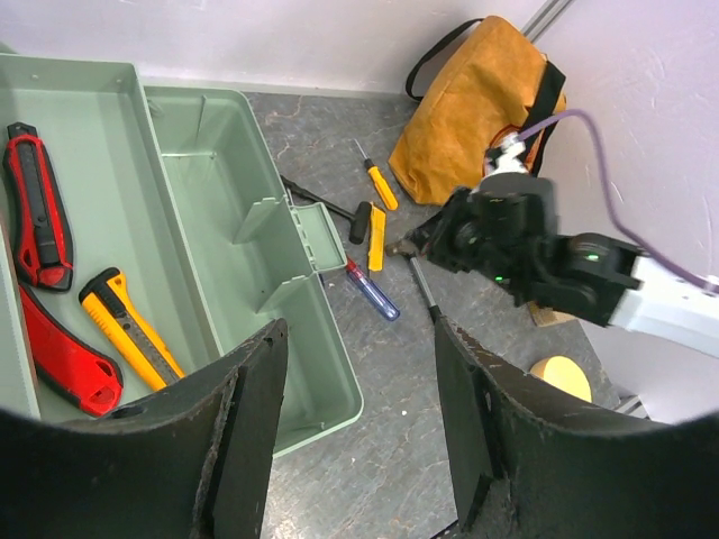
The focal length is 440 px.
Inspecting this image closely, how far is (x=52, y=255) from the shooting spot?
1.136 ft

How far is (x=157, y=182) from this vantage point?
16.29 inches

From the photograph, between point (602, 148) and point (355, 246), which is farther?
point (602, 148)

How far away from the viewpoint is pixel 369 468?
1.792ft

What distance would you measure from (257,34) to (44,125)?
1.200ft

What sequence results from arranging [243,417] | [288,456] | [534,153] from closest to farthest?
[243,417]
[288,456]
[534,153]

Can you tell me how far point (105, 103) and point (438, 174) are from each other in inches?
19.17

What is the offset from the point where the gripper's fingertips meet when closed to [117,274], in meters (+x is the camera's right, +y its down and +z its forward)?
(-0.208, -0.016, 0.220)

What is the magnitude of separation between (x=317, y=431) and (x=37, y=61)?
0.428 metres

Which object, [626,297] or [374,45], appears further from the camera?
[374,45]

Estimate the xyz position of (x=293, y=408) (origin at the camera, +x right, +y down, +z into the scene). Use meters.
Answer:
(-0.087, 0.166, 0.530)

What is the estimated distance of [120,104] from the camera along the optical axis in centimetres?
45.0

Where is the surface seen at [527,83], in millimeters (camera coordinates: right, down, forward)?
(233, -271, 632)

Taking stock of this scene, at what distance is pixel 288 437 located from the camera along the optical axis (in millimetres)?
460

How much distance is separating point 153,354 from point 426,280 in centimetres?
45.8

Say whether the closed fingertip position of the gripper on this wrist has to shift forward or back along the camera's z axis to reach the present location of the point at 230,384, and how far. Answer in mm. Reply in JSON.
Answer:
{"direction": "back", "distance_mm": 59}

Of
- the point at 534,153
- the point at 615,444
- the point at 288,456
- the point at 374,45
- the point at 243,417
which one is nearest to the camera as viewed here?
the point at 615,444

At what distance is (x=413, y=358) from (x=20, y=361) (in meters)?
0.489

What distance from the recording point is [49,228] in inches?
13.96

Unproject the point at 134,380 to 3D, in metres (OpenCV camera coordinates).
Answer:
(-0.187, 0.089, 0.353)

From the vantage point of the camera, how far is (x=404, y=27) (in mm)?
762

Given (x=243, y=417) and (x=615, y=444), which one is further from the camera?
(x=243, y=417)

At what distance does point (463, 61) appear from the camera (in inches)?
27.47

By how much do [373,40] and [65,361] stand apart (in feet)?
2.242

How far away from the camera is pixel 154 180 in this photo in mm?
422

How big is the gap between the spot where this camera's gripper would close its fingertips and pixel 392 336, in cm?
50.3

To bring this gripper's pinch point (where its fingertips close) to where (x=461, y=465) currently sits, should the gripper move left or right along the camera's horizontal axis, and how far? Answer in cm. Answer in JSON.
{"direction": "right", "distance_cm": 2.5}
